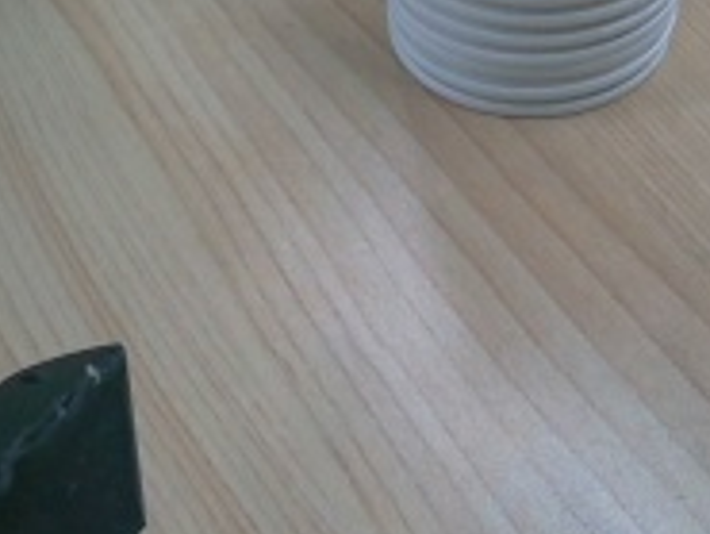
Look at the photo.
Prompt: camera to the surface at x=216, y=1 distance pls
(Unit: m)
Response: 0.241 m.

Prompt: For the surface at x=623, y=451 and the surface at x=554, y=167, which is farther from the camera?
Response: The surface at x=554, y=167.

Prompt: How far back is the surface at x=450, y=13 relative to the surface at x=427, y=512, as seen by the camera in m?
Response: 0.039 m.

